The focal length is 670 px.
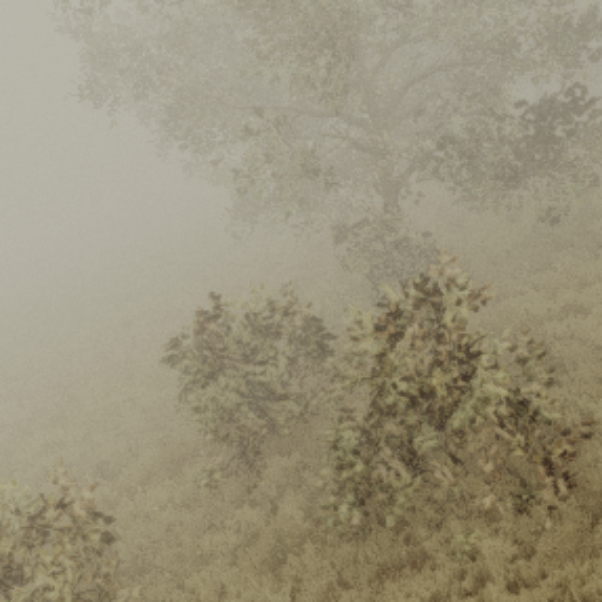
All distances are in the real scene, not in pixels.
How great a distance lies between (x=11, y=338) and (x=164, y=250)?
10.5m

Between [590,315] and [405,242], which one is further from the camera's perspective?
[405,242]

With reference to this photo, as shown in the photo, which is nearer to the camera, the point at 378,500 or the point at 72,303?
the point at 378,500

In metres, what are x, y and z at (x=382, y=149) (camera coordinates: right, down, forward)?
(2.10, -3.84, 16.62)

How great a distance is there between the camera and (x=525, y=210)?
19.3 metres

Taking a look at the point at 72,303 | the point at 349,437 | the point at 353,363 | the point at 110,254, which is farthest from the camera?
the point at 110,254

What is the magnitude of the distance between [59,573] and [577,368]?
7.60 m

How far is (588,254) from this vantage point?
1487 centimetres

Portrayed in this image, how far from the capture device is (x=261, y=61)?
1332 centimetres

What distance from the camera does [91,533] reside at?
332 inches

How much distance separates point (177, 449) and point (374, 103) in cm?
1058

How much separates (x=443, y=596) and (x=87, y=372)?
14794 mm

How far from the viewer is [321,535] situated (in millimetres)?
9183

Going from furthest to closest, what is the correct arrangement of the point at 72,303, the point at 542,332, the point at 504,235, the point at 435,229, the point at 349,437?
the point at 72,303 → the point at 435,229 → the point at 504,235 → the point at 542,332 → the point at 349,437

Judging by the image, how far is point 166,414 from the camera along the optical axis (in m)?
14.6

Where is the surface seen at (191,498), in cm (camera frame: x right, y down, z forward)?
(-171, 314, 1115)

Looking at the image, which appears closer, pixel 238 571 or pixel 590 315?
pixel 238 571

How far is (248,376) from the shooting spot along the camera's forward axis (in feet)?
36.1

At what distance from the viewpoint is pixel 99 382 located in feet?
58.3

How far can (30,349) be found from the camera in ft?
78.2

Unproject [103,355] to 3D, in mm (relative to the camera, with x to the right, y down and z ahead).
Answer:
(-5642, 1516, 20041)
